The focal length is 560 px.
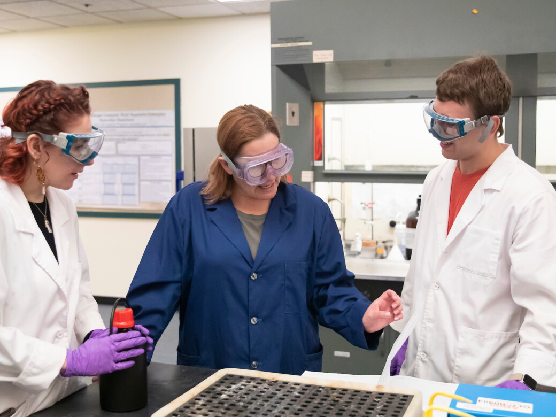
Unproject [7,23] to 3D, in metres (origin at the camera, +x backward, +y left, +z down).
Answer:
(-5.14, 2.53, -1.73)

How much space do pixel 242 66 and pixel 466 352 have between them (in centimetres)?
389

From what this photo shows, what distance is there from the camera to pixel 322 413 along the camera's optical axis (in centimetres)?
99

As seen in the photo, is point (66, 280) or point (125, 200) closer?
point (66, 280)

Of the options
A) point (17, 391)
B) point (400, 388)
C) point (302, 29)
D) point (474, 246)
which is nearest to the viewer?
point (400, 388)

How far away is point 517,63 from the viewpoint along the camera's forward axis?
9.21 feet

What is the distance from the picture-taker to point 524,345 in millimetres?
1476

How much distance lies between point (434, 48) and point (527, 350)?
1724 mm

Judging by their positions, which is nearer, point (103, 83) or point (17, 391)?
point (17, 391)

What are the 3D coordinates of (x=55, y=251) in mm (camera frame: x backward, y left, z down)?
(-1454, 585, 113)

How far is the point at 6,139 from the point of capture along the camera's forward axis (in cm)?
137

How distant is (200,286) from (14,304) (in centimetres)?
48

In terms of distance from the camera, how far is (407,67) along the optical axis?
9.98 feet

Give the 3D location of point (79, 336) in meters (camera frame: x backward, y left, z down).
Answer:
(-1.53, 0.55, 0.35)

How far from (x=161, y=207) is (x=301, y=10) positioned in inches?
115

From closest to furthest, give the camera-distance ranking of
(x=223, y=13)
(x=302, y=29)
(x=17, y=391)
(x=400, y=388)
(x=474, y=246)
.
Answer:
(x=400, y=388) < (x=17, y=391) < (x=474, y=246) < (x=302, y=29) < (x=223, y=13)

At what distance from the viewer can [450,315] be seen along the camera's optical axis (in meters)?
1.69

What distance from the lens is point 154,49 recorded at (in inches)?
206

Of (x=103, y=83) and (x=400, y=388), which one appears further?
(x=103, y=83)

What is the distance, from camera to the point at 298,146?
10.7ft

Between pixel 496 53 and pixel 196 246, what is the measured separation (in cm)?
188

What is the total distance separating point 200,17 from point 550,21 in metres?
3.25

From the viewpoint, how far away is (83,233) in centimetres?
558
